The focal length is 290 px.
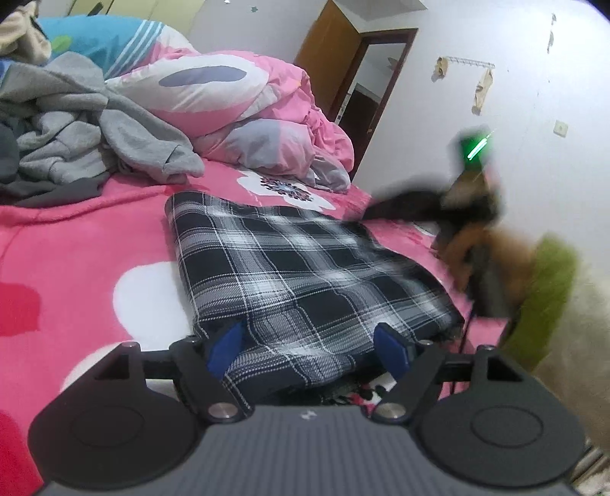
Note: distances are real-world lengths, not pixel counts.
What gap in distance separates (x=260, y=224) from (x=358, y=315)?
5.32 inches

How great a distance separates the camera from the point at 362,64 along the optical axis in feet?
8.52

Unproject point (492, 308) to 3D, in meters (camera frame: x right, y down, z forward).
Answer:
(0.165, 0.042, 0.213)

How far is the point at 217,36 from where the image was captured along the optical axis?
1.84m

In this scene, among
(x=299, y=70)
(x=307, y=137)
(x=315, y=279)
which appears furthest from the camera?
(x=299, y=70)

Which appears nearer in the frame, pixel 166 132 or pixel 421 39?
pixel 166 132

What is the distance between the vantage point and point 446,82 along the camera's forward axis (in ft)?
5.28

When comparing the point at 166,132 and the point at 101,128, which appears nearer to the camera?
the point at 101,128

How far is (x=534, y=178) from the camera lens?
116.2cm

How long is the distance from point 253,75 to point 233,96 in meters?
0.11

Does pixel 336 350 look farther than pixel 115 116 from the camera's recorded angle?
No

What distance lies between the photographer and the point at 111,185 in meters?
0.29

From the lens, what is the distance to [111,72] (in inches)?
16.70

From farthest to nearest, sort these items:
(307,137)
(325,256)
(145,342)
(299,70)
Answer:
(299,70) > (307,137) > (325,256) > (145,342)

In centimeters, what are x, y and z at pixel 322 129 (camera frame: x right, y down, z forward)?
(6.4, -54.1, 108.1)

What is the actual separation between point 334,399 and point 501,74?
2115mm

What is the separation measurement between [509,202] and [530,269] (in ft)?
4.95

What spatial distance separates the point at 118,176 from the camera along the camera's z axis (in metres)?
0.33

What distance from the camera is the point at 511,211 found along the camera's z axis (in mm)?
1292

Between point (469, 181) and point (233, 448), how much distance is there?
0.26m

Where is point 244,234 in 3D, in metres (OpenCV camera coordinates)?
(-0.052, -0.022, 0.235)

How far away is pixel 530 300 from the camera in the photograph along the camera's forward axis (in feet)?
0.61

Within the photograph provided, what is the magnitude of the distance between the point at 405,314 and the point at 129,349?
182 millimetres
